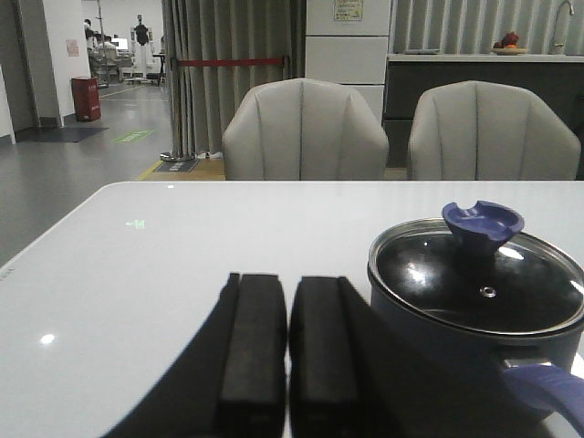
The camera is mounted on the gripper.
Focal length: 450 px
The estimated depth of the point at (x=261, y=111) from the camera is 1.33 m.
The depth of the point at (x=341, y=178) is 1.36 m.
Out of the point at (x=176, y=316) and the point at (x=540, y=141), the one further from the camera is the point at (x=540, y=141).
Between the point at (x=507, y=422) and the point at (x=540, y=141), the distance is 1.41 m.
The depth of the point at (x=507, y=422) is 0.06 m.
